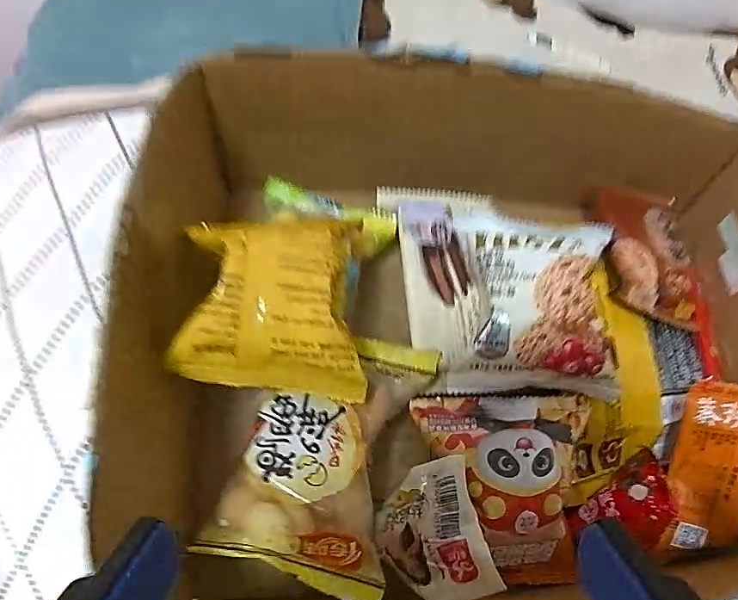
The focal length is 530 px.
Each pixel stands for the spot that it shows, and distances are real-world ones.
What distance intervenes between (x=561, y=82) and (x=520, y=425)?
18.2 centimetres

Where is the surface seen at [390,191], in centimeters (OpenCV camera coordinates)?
(1.4, -7.1, 34.0)

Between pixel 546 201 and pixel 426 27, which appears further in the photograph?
pixel 426 27

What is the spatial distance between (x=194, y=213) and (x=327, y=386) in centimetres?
11.2

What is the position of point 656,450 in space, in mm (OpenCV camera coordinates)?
(155, 77, 246)

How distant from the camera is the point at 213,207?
284 mm

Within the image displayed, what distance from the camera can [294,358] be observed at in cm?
21.8

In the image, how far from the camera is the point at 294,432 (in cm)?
22.6

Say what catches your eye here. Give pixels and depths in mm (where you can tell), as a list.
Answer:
- open cardboard box (164, 321): 215 mm
- yellow packet (276, 312): 224 mm
- panda packet (524, 484): 218 mm
- blue pillow (200, 9): 1010 mm
- white oat-bar packet (508, 303)
- orange packet (728, 456): 215 mm

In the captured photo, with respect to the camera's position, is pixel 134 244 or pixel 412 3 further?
pixel 412 3

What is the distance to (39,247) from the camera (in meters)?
0.308

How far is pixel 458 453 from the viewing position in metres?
0.227

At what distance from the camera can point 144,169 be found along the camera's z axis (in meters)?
0.198

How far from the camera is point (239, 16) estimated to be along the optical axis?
1.007 meters

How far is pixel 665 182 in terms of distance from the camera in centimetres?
32.5

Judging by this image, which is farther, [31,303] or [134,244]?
[31,303]

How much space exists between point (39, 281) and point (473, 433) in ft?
0.920

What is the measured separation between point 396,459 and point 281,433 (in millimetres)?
62
